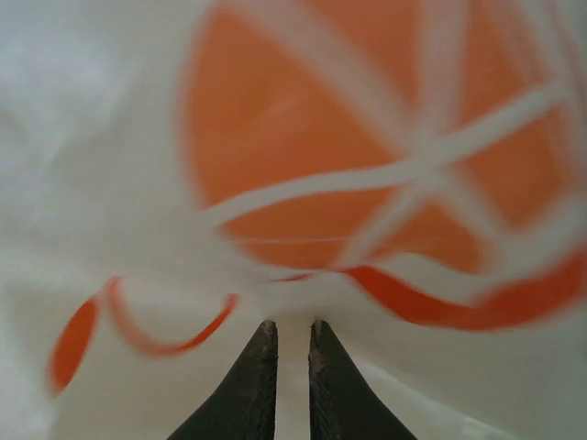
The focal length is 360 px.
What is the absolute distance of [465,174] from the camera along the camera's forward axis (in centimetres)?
10.9

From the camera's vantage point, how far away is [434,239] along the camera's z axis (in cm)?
11.3

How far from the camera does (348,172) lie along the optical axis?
4.53 inches

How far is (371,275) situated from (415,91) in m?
0.059

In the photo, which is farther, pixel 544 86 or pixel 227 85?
pixel 227 85

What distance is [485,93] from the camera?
0.107 meters

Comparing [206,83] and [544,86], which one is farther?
[206,83]

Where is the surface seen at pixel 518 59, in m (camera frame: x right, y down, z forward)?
(0.066, -0.046, 0.105)

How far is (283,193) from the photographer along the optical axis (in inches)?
4.69

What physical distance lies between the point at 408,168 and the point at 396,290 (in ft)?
0.129

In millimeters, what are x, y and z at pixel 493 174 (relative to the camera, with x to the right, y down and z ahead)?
(61, -13, 109)

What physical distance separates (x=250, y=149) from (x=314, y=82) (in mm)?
30

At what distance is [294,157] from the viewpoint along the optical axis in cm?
11.8

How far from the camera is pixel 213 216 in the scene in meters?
0.126

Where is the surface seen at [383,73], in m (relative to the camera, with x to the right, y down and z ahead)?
(0.029, -0.045, 0.111)

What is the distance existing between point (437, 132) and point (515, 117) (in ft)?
0.074

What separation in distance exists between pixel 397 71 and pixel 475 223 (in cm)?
5.3

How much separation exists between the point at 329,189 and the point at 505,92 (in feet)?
0.195

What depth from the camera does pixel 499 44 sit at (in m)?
0.105

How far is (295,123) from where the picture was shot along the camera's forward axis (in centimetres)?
11.8
